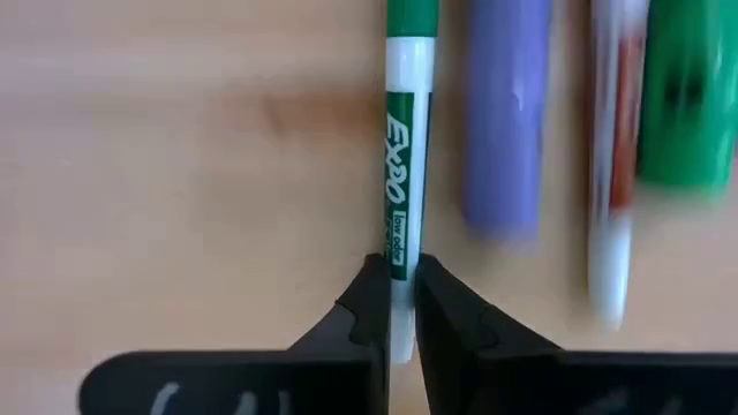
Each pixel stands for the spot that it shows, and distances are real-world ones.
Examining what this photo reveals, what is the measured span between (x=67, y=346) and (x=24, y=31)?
0.093 meters

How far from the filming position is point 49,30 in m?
0.089

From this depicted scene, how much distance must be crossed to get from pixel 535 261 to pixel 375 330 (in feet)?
0.227

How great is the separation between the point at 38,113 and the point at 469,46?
11.1cm

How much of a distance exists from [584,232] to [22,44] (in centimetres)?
15.5

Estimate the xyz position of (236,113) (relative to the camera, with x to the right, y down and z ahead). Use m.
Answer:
(-0.035, -0.025, 0.096)

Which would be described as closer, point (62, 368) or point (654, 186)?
point (654, 186)

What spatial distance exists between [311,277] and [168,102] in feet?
0.201

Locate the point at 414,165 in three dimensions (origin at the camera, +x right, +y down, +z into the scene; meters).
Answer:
(0.010, -0.011, 0.091)

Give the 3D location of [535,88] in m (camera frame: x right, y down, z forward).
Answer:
(0.039, -0.029, 0.089)

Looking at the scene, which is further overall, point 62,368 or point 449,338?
point 62,368

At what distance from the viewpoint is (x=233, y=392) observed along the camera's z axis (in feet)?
0.116

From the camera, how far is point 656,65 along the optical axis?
84 millimetres

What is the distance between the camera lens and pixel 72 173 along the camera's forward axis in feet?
0.329

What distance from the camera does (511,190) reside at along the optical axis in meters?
0.095

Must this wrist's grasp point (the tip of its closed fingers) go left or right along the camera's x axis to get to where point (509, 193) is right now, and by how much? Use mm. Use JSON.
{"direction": "right", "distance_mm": 25}

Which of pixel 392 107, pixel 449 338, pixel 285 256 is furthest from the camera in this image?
pixel 285 256

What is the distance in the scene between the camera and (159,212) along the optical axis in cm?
10.5

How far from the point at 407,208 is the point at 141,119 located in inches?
2.85

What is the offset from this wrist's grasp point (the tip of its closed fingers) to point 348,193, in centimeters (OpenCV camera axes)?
(-1.6, -2.4, -0.5)

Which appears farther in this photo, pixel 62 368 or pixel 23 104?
pixel 62 368

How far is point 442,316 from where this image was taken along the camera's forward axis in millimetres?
72

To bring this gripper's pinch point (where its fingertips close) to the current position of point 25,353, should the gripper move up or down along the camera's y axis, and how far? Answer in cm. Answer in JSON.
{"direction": "down", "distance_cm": 2.7}

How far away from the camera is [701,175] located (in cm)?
8.8

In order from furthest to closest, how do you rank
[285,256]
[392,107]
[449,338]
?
[285,256] > [392,107] > [449,338]

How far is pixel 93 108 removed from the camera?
95mm

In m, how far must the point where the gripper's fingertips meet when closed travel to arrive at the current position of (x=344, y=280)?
0.019
